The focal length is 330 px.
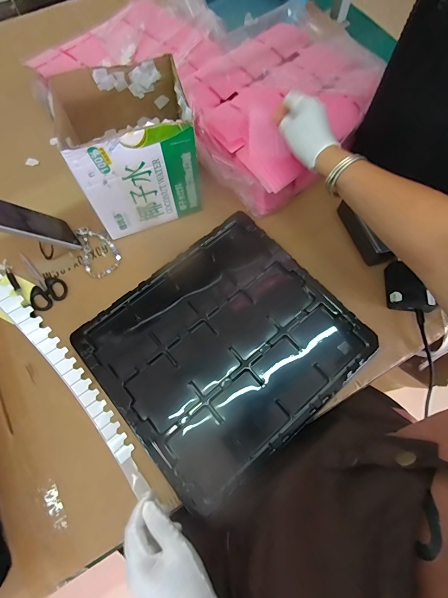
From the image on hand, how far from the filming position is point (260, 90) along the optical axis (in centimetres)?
61.1

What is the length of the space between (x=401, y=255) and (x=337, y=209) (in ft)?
0.663

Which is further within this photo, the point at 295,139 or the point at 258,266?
the point at 258,266

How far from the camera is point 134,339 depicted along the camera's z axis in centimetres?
53.1

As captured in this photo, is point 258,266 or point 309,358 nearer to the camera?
point 309,358

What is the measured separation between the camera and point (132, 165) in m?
0.485

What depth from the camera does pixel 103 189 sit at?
50.2 cm

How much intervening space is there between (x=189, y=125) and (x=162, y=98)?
0.480 ft

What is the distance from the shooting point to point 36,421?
0.495 meters

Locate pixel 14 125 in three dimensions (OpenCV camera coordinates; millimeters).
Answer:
(-469, -388, 737)

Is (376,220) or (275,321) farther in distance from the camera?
(275,321)

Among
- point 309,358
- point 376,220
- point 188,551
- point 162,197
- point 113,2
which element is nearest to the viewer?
point 188,551

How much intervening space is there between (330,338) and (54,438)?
44.8cm

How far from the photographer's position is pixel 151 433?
0.476m

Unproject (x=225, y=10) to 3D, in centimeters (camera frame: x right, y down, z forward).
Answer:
(0.3, -81.1, 93.5)

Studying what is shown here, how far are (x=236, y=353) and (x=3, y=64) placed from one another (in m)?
0.854

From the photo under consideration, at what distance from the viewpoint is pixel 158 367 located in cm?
51.5

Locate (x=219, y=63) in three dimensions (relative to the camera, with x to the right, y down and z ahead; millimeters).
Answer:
(-9, -454, 640)

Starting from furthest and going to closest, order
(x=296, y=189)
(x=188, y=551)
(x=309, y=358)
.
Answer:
1. (x=296, y=189)
2. (x=309, y=358)
3. (x=188, y=551)

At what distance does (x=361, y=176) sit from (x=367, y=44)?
67.5 cm

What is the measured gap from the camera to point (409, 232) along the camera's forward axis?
0.417 m

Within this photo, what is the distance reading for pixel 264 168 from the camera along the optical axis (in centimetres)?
53.8

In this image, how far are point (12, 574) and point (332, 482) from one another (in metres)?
0.428
